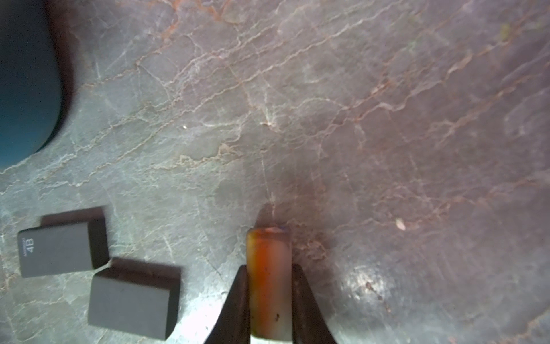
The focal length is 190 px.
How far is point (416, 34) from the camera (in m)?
0.10
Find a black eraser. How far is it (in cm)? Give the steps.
Location: (134, 299)
Opposite edges: (90, 294), (177, 310)
Size in the image = √((177 − 90)² + (310 − 294)²) = 88 px
True size ≈ 4.7 cm
Depth = focal length × true size ÷ size in the image = 190 × 4.7 ÷ 88 = 10.1 cm
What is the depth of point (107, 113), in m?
0.11
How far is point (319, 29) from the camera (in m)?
0.10
